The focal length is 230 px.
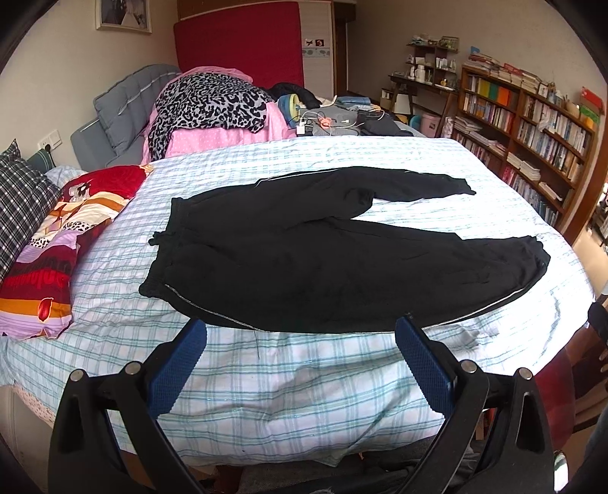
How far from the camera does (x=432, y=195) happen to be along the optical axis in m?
0.516

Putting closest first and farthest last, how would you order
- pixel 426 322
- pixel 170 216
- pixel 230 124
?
pixel 426 322 → pixel 170 216 → pixel 230 124

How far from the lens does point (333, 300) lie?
1.066 feet

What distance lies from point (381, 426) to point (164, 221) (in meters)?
0.559

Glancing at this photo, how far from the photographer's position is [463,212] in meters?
0.469

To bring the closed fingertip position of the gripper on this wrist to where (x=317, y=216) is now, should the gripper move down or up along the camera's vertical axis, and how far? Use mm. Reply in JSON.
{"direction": "up", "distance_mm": 102}

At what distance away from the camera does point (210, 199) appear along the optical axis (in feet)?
1.616

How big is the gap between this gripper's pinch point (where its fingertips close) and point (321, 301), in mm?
198

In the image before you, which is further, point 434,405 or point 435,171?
point 435,171

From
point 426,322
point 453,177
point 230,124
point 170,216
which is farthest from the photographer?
point 230,124

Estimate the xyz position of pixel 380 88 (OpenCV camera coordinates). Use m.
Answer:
(1.450, -2.942, 3.346)

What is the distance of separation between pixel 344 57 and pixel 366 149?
5448 mm

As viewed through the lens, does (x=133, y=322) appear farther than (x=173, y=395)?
Yes

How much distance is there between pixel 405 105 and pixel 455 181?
3291 millimetres

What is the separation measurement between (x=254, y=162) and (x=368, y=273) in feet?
1.618

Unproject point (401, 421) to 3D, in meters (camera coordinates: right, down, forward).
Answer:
(0.113, 0.192, 0.192)

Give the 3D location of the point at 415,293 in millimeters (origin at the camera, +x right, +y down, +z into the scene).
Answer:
(170, 63, 314)

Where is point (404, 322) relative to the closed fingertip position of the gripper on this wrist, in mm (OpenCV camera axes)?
(48, -2, -34)

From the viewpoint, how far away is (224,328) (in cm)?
29.2

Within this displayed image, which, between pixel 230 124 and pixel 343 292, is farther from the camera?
pixel 230 124

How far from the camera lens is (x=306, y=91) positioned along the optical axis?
6.221 feet

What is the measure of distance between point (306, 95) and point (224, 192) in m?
1.925

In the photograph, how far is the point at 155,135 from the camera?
100.2 cm

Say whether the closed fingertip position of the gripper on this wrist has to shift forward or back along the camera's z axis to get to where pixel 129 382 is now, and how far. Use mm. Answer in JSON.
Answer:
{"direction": "back", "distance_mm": 78}

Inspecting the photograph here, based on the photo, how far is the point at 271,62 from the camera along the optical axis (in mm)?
2529

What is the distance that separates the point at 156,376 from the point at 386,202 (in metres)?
0.529

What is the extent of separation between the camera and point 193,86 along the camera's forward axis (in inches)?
39.21
